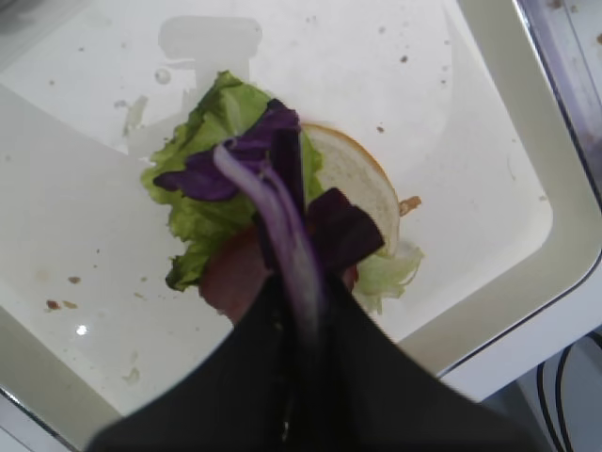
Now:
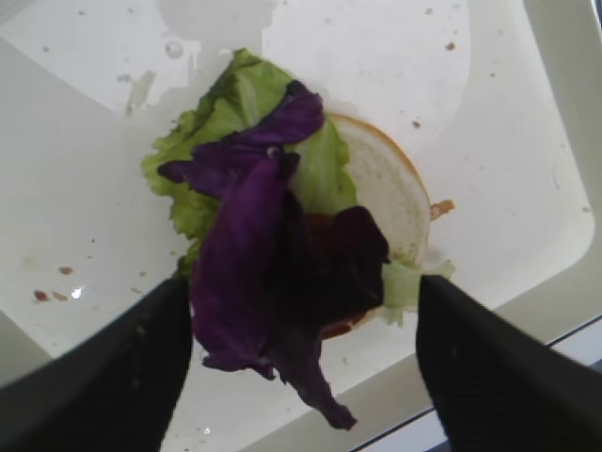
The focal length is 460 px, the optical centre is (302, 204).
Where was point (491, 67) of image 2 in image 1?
[441, 76]
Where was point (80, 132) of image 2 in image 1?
[84, 153]
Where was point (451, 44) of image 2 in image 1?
[405, 57]
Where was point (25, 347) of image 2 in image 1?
[40, 353]
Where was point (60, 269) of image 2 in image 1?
[69, 279]
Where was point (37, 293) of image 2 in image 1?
[49, 302]
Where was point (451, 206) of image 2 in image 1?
[419, 201]
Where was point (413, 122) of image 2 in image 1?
[377, 128]
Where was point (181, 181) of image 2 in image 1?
[175, 189]
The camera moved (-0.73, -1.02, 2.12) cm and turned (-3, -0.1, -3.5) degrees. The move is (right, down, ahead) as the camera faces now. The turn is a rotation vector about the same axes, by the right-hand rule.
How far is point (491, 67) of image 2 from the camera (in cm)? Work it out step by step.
Match in image 1: (441, 76)
Lens distortion: small
With the camera's turn undone = (441, 76) rotated by (3, 0.1, 3.5) degrees = (452, 59)
Disparity in x = 452 - 491 = -39 px
Pixels from centre = 452 - 302 = 150 px
Depth = (focal length * move right - pixels from centre * move ahead) / disparity = (460 * (-0.73) - 150 * 2.12) / (-39) = (-335.8 - 318) / (-39) = -653.8 / (-39) = 16.8 cm
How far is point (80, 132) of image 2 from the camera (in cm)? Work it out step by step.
Match in image 1: (84, 153)
Lens distortion: small
With the camera's turn undone = (84, 153) rotated by (3, 0.1, 3.5) degrees = (88, 115)
Disparity in y = 115 - 132 = -17 px
Pixels from centre = 115 - 204 = -89 px
Depth = (focal length * move down - pixels from centre * move ahead) / disparity = (460 * (-1.02) - (-89) * 2.12) / (-17) = (-469.2 - (-188.68)) / (-17) = -280.52 / (-17) = 16.5 cm
